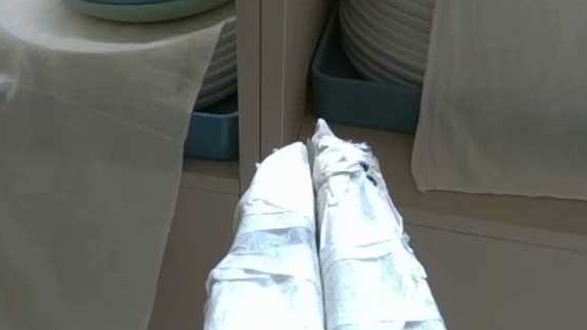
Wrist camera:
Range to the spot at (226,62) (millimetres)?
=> 497 millimetres.
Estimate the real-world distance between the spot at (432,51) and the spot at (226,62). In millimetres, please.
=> 149 millimetres.
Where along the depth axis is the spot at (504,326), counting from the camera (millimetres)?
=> 511 millimetres.
